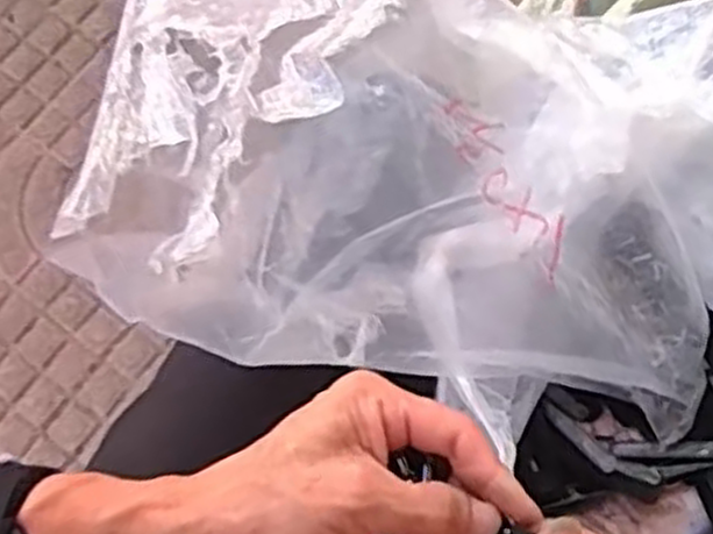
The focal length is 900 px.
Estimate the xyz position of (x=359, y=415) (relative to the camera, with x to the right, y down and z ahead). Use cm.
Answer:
(0.3, 5.3, 32.8)

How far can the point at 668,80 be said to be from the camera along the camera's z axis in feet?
1.56

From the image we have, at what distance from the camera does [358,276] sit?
48.0 centimetres

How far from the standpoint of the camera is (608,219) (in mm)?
523

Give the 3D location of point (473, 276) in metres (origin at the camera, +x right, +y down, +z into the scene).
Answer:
(0.069, 0.005, 0.512)

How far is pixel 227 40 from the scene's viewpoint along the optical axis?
14.60 inches

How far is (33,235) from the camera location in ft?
3.30

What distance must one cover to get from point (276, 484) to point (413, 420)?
0.05 m

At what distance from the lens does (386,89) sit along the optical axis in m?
0.50

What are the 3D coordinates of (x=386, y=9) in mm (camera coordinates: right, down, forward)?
(15, -111, 394)

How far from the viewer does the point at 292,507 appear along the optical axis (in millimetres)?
305

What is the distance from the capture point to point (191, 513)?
31.7cm

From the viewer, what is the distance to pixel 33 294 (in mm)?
989
